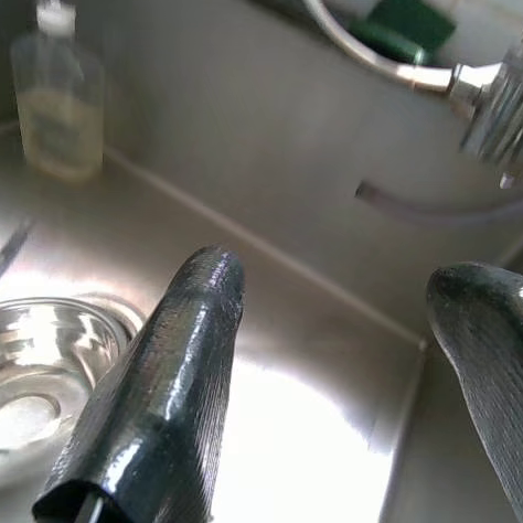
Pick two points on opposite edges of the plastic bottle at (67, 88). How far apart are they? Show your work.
Physical size ≈ 8.1 cm
Opposite edges: (16, 94), (103, 85)
Size in pixels = √((103 - 16)² + (94 - 85)²) = 87 px
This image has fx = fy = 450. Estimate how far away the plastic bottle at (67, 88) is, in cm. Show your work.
Depth = focal length × physical size / size in pixels = 450 × 8.1 / 87 = 41.9 cm
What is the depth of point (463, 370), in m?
0.084
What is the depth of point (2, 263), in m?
0.373
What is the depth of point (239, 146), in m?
0.430
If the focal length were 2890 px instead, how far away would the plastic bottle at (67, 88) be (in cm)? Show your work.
Depth = focal length × physical size / size in pixels = 2890 × 8.1 / 87 = 269.1 cm
